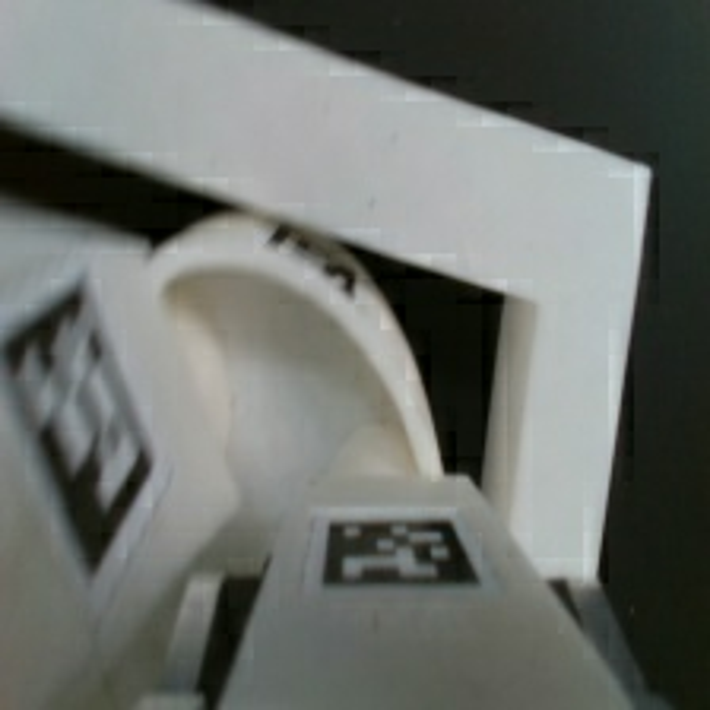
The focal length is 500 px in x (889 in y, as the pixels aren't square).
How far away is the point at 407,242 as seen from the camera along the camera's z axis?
0.11m

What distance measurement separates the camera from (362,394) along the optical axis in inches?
5.12

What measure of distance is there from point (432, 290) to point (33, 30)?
100 mm

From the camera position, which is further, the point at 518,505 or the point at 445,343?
the point at 445,343

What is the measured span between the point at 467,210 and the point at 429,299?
3.1 cm

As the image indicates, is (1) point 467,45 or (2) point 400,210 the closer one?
(2) point 400,210

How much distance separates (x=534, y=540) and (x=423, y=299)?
1.82 inches

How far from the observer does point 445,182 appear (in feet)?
0.36

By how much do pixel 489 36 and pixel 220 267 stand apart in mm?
78

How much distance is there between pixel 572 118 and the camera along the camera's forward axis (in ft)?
0.44

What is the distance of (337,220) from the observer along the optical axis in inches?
4.34

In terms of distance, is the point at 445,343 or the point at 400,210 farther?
the point at 445,343

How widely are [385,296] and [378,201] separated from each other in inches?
1.24

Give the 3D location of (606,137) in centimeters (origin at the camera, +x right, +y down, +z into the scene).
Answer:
(6.6, -3.2, 13.4)

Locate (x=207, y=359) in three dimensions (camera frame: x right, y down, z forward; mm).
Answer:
(-40, 2, 131)

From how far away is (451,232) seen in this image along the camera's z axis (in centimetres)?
10.9

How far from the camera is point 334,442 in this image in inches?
5.31

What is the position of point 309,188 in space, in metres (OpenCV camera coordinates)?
(-0.011, -0.020, 0.110)

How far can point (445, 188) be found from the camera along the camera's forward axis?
0.11 m

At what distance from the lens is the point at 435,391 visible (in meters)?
0.14

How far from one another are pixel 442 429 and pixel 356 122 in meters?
0.06
